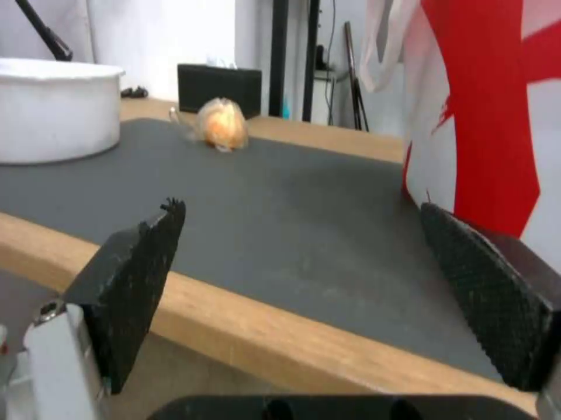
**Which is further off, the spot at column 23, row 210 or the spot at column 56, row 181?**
Looks like the spot at column 56, row 181.

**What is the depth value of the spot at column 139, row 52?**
Roughly 93.7 centimeters.

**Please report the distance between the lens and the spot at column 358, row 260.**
That's 26.8 centimeters.

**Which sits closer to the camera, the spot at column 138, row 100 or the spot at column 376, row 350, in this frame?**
The closer one is the spot at column 376, row 350.

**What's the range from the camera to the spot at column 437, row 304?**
It's about 22.5 centimeters away.

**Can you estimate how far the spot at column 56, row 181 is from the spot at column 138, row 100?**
About 62.1 centimeters apart.

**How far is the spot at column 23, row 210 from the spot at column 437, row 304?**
About 42.0 centimeters.

